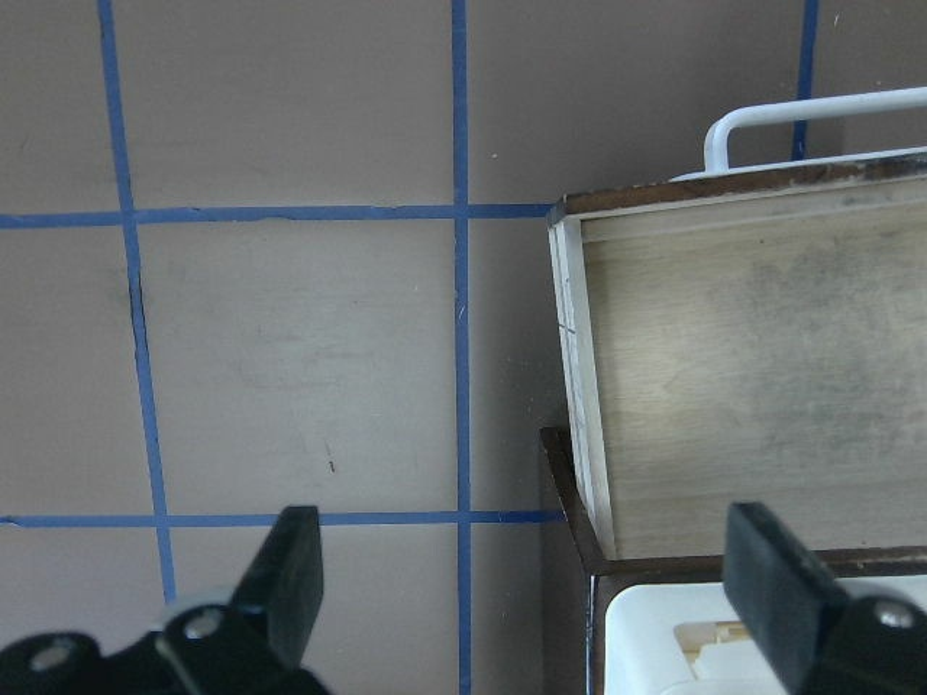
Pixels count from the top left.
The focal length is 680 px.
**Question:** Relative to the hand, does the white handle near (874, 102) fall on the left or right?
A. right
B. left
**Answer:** A

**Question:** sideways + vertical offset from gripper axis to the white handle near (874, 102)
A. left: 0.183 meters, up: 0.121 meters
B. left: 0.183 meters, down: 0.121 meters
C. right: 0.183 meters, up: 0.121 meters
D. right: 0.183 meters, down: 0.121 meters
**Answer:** C

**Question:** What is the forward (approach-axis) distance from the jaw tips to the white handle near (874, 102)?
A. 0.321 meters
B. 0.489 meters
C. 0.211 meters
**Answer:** C

